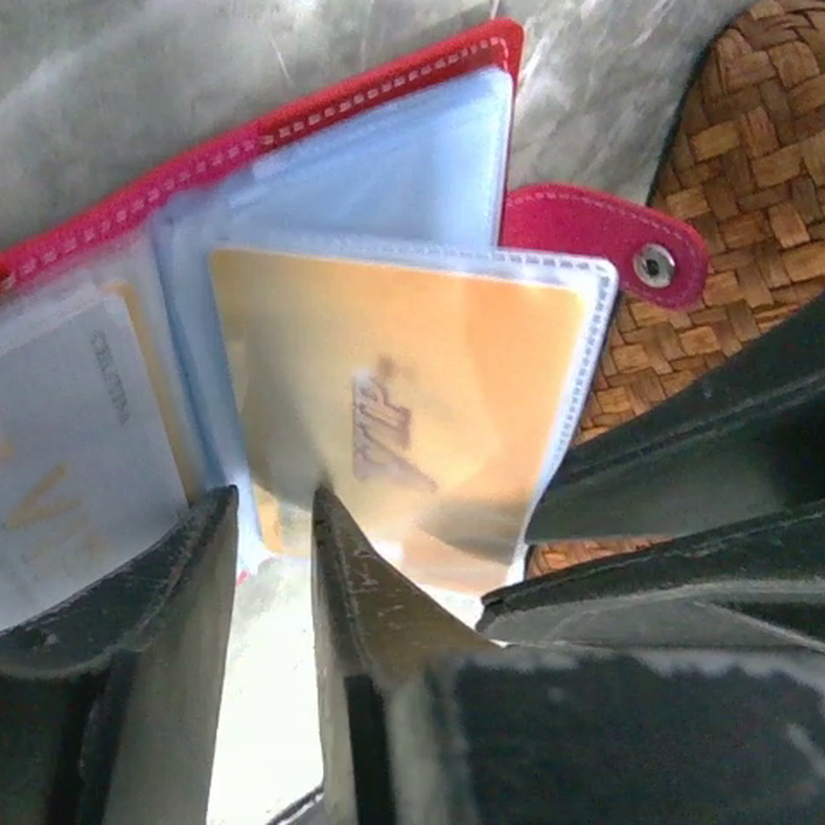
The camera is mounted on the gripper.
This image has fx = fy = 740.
How far away does the red wallet at x=561, y=219 sit from the point where this was shot? Tell me briefly.
=> The red wallet at x=561, y=219 lies at roughly 16.7 cm from the camera.
How far away does the tan-orange credit card at x=404, y=365 sit from the point where this was shot? Tell me briefly.
=> The tan-orange credit card at x=404, y=365 lies at roughly 11.3 cm from the camera.
does the gripper need to shift right to line up with the tan-orange credit card at x=404, y=365
Return a boolean.
=> True
